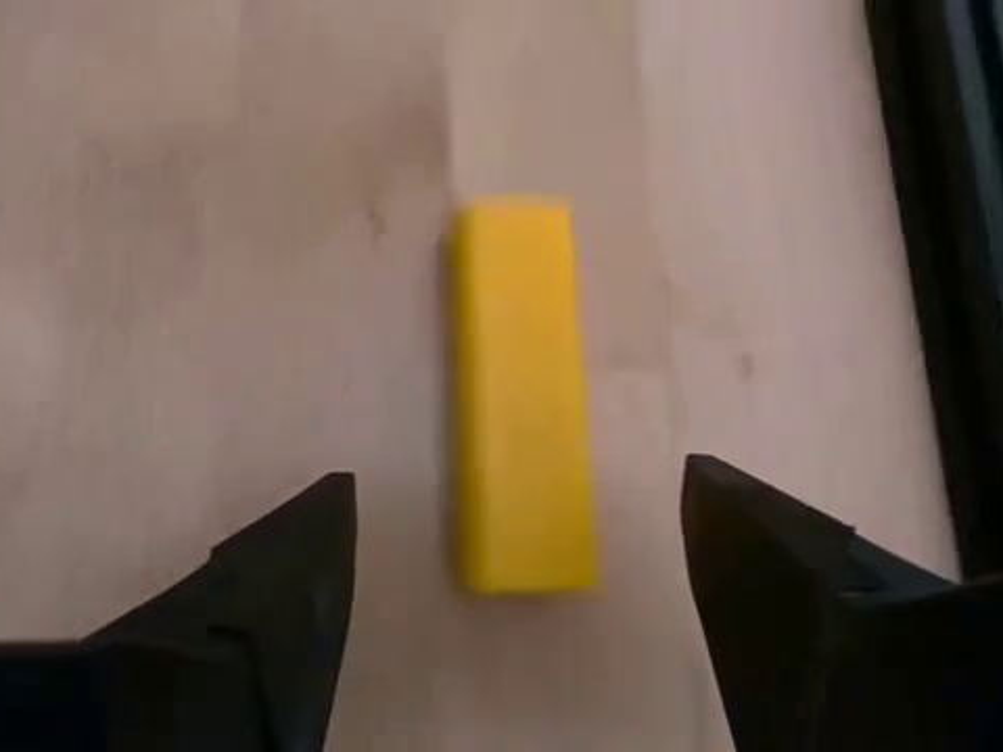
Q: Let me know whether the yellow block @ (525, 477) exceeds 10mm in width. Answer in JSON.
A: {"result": true}
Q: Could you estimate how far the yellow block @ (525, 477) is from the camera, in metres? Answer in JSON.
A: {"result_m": 0.123}
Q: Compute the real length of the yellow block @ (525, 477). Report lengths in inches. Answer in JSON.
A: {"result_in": 3.0}
